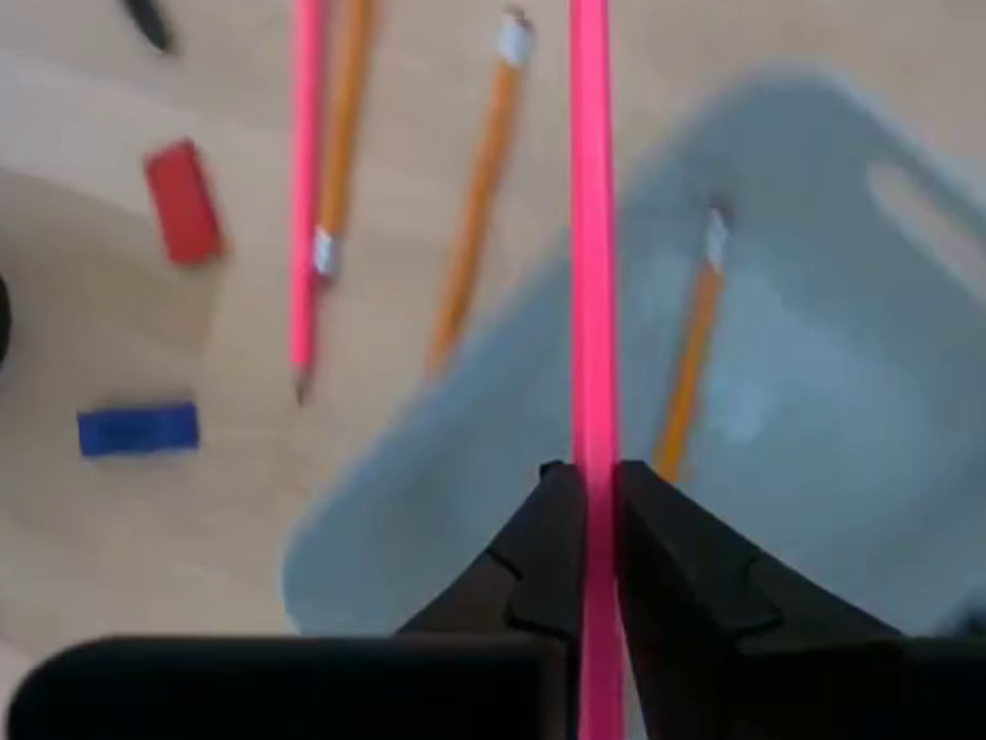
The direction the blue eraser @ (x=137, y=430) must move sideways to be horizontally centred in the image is right.
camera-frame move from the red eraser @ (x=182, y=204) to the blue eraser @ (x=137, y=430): 2 cm to the left, 9 cm down and 0 cm forward
